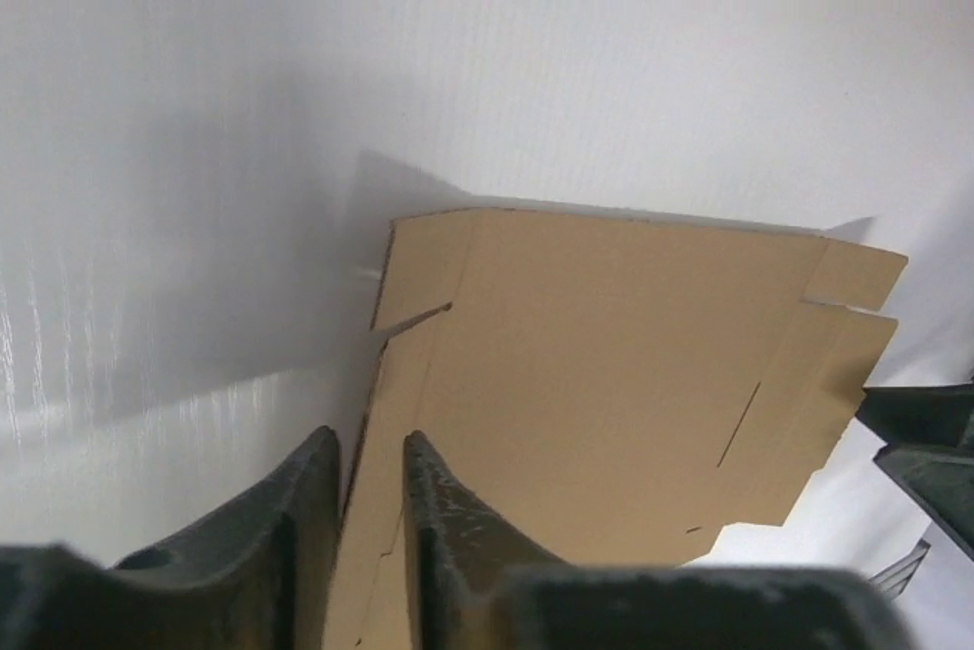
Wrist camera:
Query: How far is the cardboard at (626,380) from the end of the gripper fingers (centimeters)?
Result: 13.2
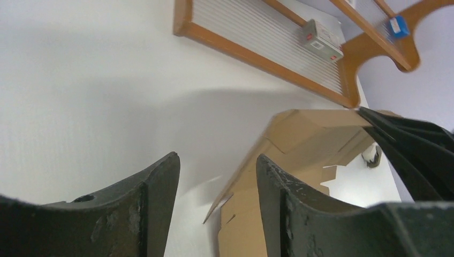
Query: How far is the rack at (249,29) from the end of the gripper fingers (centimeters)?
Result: 34.0
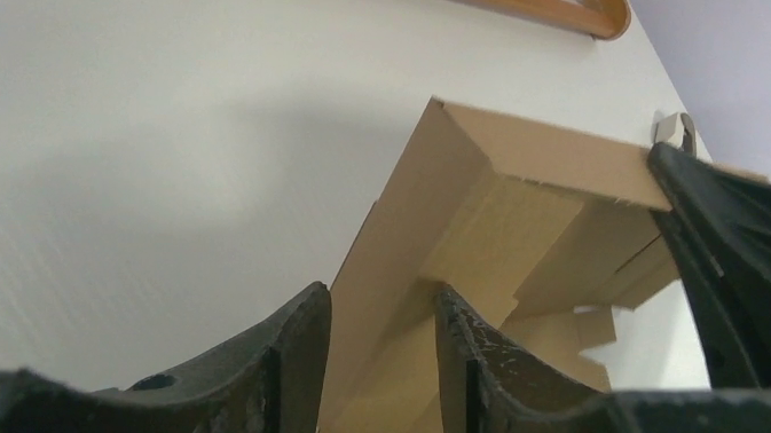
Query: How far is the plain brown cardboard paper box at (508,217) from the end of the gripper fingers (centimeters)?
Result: 4.4
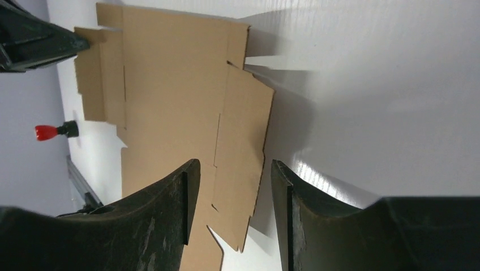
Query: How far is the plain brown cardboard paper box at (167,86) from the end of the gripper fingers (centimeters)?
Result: 14.8
